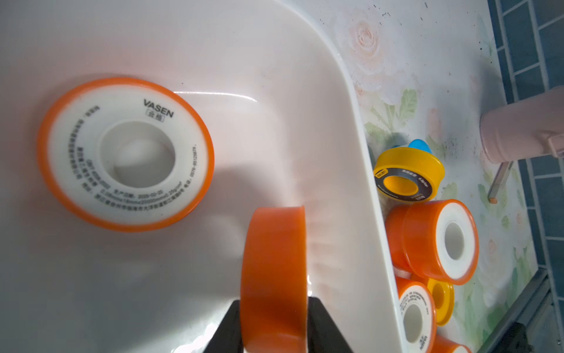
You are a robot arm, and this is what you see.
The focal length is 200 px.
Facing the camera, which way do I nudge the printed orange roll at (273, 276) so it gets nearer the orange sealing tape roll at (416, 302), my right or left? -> left
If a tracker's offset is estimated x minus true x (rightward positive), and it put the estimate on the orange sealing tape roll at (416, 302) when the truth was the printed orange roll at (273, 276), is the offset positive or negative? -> positive
